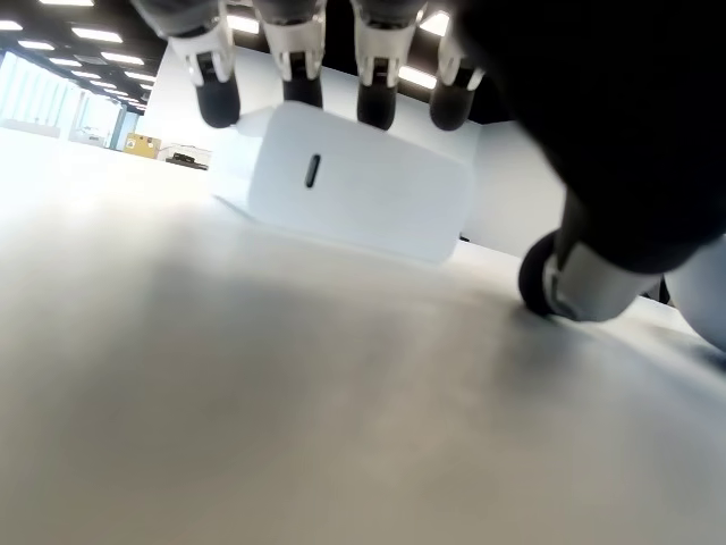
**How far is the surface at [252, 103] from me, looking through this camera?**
661.3 centimeters

